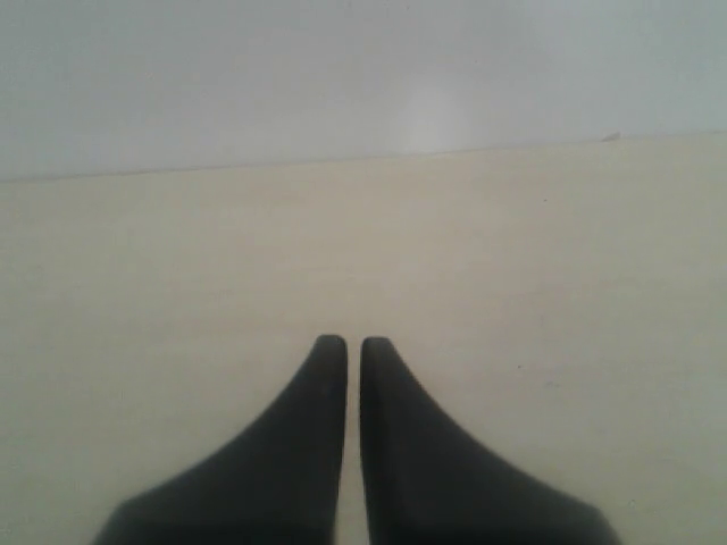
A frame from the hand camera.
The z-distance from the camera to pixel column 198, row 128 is 614mm.
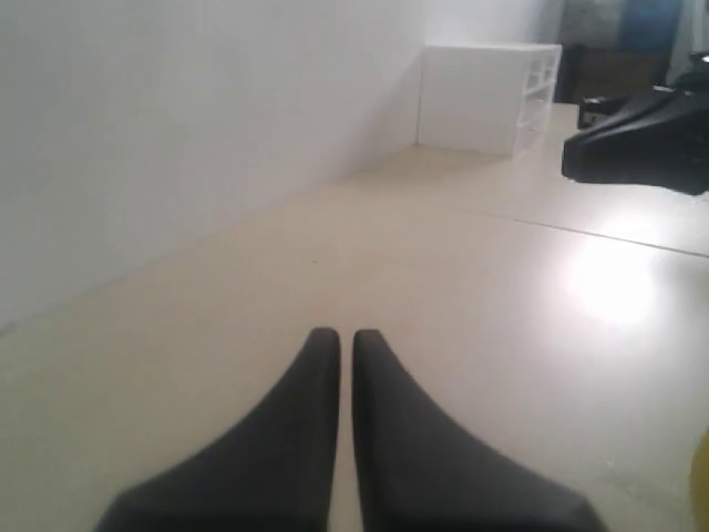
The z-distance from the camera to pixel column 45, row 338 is 544mm.
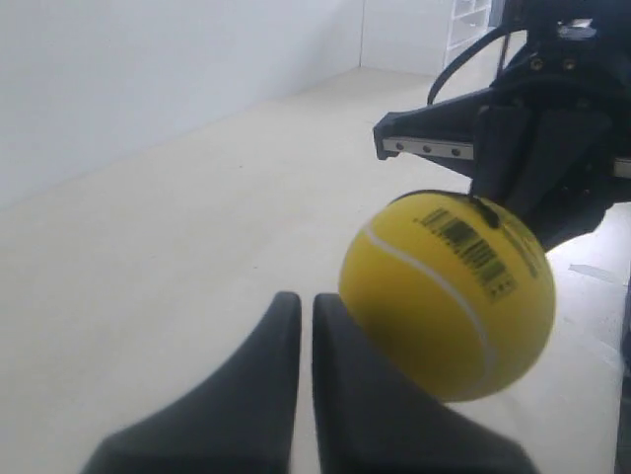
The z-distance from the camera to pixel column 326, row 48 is 1219mm.
